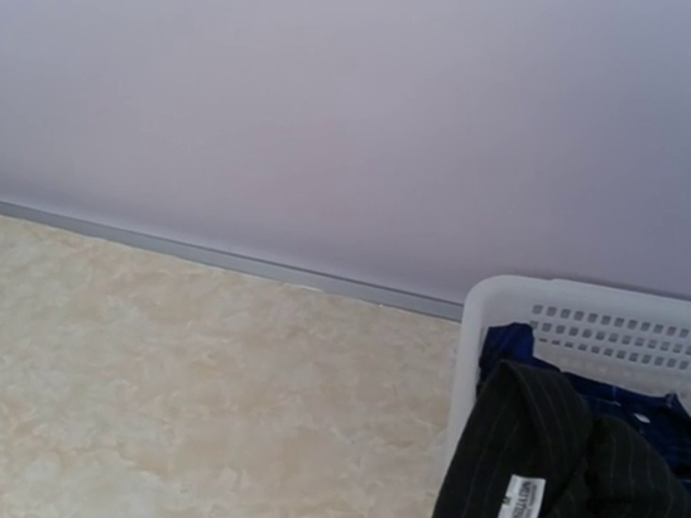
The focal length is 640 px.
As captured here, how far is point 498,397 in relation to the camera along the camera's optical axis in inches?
13.86

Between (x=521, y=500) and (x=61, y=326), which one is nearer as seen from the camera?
(x=521, y=500)

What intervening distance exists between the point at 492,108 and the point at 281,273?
254 millimetres

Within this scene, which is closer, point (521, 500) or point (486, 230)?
point (521, 500)

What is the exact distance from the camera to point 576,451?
13.39 inches

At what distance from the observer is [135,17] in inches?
19.57

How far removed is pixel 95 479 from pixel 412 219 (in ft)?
1.079

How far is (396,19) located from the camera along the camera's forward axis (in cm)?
44.5

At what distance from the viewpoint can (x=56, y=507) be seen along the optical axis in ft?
1.368

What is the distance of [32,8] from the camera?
51.5 centimetres

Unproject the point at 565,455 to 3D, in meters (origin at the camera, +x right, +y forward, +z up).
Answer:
(0.121, 0.336, -0.108)

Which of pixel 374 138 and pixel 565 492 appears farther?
pixel 374 138

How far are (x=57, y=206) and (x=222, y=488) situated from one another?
0.391 meters

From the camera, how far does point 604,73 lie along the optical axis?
427 millimetres

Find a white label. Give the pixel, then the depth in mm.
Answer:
(521,507), 319 mm

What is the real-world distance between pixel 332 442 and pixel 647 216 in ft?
1.001

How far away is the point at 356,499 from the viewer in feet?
1.437

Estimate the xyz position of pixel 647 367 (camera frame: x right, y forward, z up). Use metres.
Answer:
(0.228, 0.457, -0.082)
